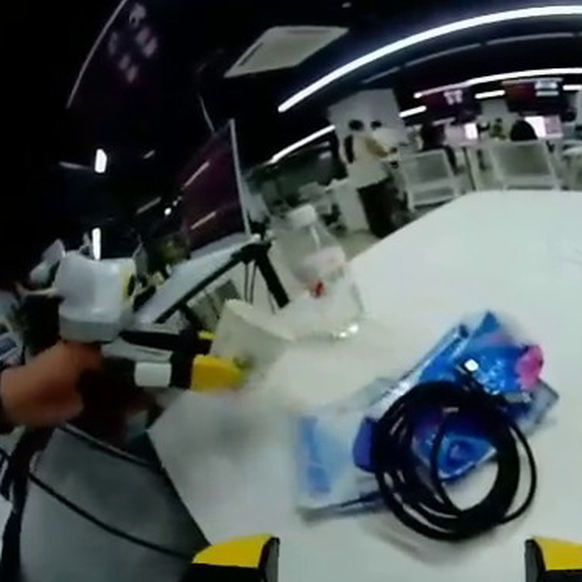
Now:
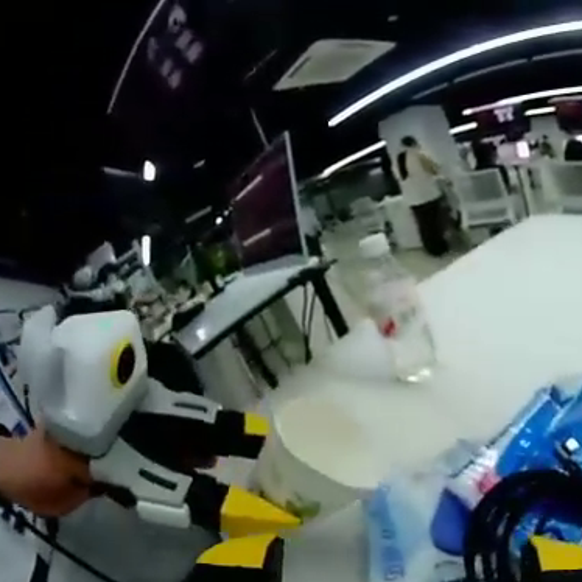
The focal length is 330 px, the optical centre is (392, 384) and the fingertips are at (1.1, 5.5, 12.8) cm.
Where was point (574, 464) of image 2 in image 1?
[474, 381]
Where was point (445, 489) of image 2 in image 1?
[365, 418]
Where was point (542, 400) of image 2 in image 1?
[452, 338]
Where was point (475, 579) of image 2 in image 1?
[389, 490]
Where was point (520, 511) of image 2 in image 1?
[417, 418]
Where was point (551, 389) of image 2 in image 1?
[460, 328]
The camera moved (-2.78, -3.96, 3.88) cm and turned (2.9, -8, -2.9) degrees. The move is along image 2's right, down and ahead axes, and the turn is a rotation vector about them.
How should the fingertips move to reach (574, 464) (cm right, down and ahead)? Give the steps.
Same point in image 1: (474, 381)
Lens distortion: too large to triangulate
Depth by eye ≈ 18.9 cm
Right of the camera ≈ 12.0 cm
Down from the camera ≈ 5.2 cm
From the fingertips = (right, down, depth) - fingertips = (12.0, 5.2, 18.9) - (1.1, 5.5, 12.8) = (10.9, -0.3, 6.1) cm
If I closed now, would that point be between the fingertips? no
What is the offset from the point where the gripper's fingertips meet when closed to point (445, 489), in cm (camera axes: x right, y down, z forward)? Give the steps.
Same point in image 1: (365, 418)
Lens distortion: too large to triangulate
Depth by eye ≈ 25.2 cm
Right of the camera ≈ 4.3 cm
Down from the camera ≈ 8.4 cm
From the fingertips = (right, down, depth) - fingertips = (4.3, 8.4, 25.2) - (1.1, 5.5, 12.8) = (3.2, 2.9, 12.4) cm
If I closed now, would that point be between the fingertips? no
